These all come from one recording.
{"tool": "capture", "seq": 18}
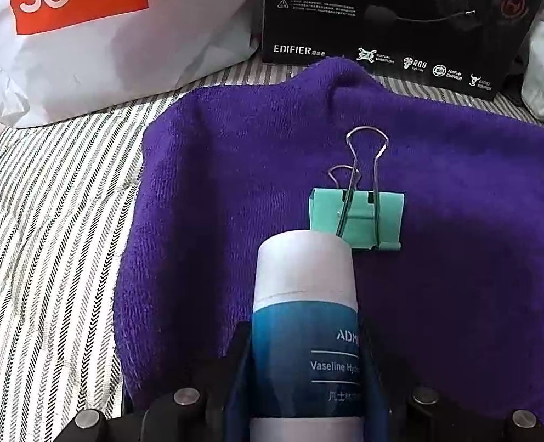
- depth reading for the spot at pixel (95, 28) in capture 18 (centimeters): 14.5
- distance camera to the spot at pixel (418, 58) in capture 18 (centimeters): 22.8
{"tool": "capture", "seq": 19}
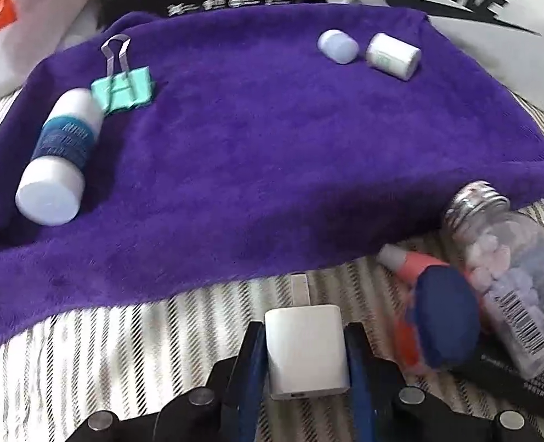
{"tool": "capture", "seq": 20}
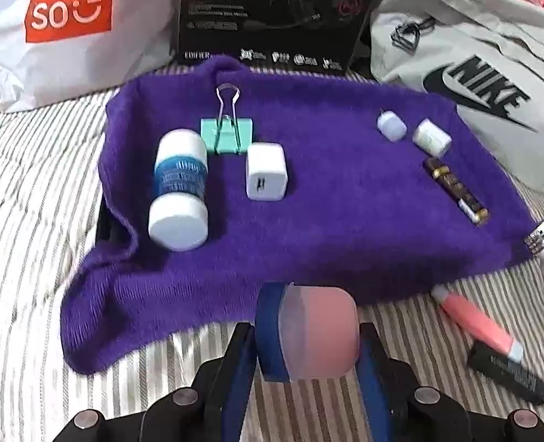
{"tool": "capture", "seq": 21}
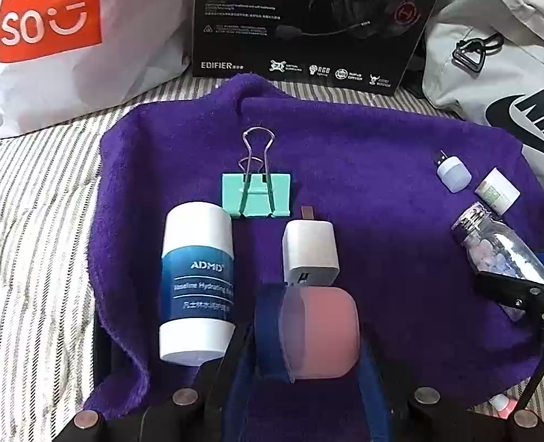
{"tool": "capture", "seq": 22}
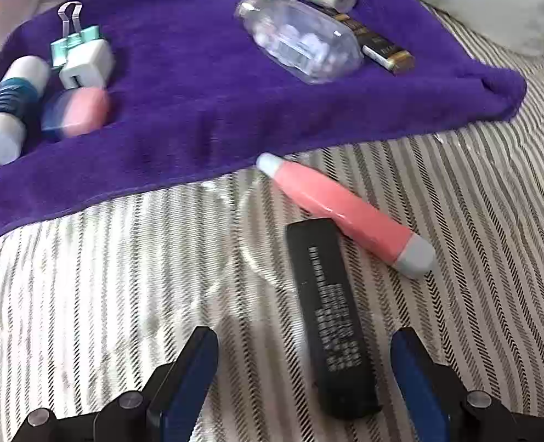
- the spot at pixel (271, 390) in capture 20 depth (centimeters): 16.3
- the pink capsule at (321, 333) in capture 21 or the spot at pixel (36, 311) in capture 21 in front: pink capsule at (321, 333) in capture 21
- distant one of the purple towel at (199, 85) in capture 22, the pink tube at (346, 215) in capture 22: purple towel
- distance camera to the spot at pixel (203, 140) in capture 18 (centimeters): 15.9
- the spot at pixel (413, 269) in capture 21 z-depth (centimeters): 19.9
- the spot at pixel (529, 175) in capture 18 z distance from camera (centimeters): 17.8
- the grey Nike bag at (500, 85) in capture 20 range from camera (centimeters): 28.8
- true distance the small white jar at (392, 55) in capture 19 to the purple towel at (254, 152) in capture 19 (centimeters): 13.2
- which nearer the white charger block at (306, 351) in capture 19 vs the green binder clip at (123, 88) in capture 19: white charger block
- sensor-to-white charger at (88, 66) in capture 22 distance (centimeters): 17.1
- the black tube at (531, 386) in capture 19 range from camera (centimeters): 9.5
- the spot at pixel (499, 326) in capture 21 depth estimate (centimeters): 18.1
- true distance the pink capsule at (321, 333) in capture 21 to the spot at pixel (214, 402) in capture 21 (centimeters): 4.8
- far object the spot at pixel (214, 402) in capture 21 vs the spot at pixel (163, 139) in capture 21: spot at pixel (163, 139) in capture 21
